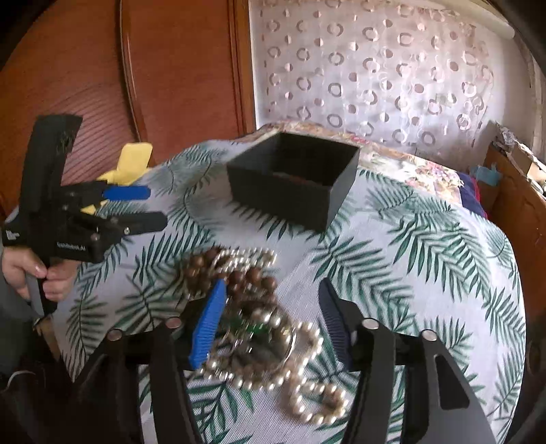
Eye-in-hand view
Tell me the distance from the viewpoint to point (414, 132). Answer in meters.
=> 1.44 m
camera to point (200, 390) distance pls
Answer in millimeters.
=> 114 mm
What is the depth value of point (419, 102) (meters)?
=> 1.24 m
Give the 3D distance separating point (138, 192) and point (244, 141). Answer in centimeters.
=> 100 cm
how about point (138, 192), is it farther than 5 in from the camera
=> yes
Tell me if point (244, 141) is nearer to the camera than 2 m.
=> yes
